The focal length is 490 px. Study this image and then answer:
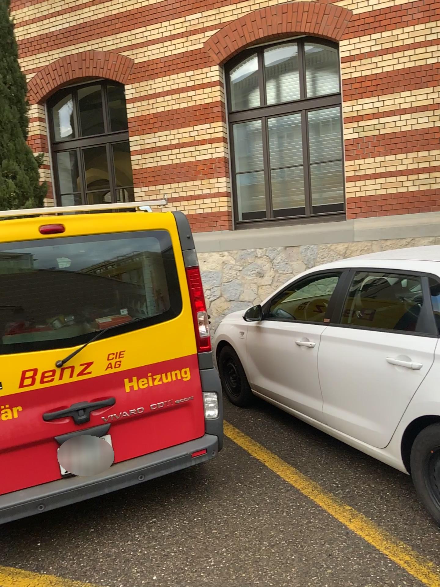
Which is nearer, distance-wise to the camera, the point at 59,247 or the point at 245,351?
the point at 59,247

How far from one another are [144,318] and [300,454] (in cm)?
164

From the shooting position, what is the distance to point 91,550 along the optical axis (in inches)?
106

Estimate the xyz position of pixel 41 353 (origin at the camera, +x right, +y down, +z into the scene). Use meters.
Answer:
(-0.98, 0.36, 2.69)

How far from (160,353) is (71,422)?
25.0 inches

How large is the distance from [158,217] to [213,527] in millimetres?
1852

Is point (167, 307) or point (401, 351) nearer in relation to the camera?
point (401, 351)

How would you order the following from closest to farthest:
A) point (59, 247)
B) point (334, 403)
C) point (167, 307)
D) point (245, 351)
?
point (59, 247) → point (167, 307) → point (334, 403) → point (245, 351)

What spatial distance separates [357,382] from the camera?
308cm

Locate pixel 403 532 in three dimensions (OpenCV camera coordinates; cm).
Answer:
(98, 130, 260)

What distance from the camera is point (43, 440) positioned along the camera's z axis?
8.89 ft

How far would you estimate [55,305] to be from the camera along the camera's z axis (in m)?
2.72

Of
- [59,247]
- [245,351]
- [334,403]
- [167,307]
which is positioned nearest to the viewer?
[59,247]

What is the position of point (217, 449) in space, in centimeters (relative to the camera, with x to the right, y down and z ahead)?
(-1, 122, 368)

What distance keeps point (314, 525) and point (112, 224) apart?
2.06 m

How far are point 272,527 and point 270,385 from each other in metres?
1.53

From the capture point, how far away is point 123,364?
288 cm

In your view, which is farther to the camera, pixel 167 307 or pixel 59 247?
pixel 167 307

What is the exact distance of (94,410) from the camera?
2811 mm

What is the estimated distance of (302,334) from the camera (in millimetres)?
3623

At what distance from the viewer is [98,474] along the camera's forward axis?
2.78m

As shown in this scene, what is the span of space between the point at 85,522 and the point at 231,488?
937 millimetres

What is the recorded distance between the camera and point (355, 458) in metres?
3.44
